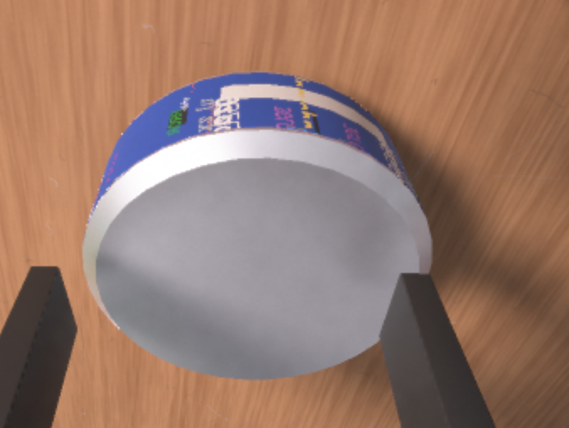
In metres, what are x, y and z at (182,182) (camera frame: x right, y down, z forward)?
(-0.021, -0.007, 0.106)

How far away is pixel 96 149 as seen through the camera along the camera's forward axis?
0.14 meters

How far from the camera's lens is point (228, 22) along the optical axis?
0.12 m

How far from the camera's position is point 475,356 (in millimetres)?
213

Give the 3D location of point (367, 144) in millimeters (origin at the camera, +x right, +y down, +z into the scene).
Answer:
(17, -15, 115)

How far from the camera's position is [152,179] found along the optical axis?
0.348ft

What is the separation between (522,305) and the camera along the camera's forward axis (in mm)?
195

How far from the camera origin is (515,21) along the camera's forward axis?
127 millimetres

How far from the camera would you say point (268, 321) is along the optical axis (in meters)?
0.14

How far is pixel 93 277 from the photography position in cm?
12.4
